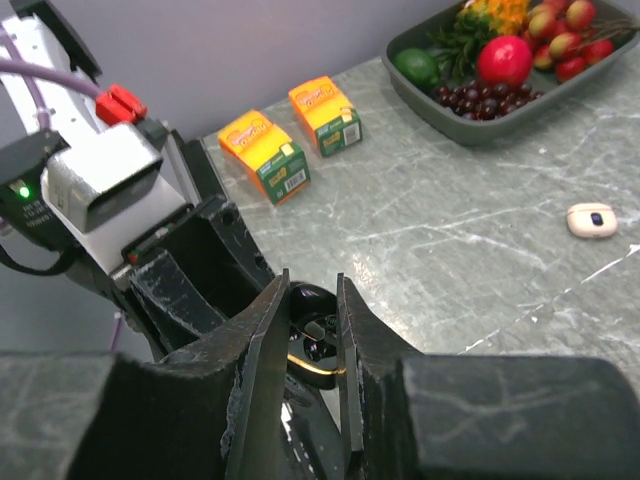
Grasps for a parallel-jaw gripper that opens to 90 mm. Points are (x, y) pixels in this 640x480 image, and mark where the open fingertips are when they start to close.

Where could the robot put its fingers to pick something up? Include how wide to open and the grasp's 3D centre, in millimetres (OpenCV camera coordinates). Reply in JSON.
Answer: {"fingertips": [[582, 197], [605, 252]], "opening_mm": 82, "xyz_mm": [337, -17, 492]}

